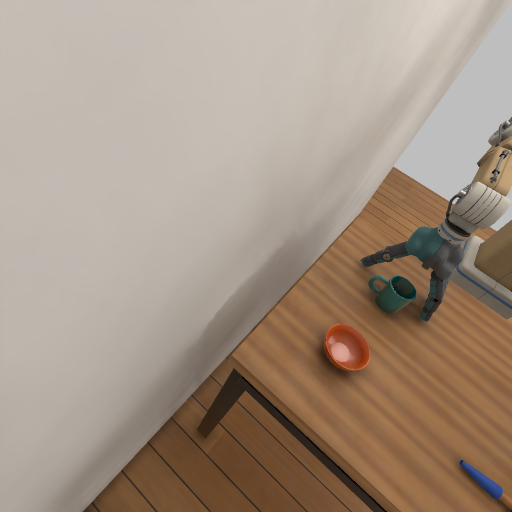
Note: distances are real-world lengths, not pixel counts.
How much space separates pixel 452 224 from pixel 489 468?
486 millimetres

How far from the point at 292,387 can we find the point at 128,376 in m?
0.301

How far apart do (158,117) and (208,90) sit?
46mm

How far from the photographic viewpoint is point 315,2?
25.7cm

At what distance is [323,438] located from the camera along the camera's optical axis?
1.823 ft

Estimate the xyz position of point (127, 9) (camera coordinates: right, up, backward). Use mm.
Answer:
(-61, 117, -146)

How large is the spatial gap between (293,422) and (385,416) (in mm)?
186

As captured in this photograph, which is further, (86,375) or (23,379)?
(86,375)

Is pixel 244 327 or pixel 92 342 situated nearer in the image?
pixel 92 342

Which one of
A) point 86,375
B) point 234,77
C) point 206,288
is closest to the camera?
point 234,77

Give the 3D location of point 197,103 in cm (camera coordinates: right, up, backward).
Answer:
(-4.2, 11.0, -22.3)

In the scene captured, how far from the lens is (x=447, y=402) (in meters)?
0.667

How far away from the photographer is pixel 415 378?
0.683 metres

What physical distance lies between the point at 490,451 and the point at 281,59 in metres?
0.808

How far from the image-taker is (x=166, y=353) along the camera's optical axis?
0.577 m

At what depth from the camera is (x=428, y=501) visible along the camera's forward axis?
53.7 centimetres

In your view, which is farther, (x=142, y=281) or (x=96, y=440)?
(x=96, y=440)

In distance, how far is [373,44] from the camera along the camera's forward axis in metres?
0.416

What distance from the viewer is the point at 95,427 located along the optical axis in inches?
20.50

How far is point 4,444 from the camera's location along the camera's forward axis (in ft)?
1.032

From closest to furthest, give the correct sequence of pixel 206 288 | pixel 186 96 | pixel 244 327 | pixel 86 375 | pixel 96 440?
pixel 186 96 < pixel 86 375 < pixel 206 288 < pixel 96 440 < pixel 244 327

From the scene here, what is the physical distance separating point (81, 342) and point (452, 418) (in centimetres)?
72.5

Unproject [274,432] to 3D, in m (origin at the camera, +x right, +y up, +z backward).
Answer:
(0.076, -0.723, -1.261)
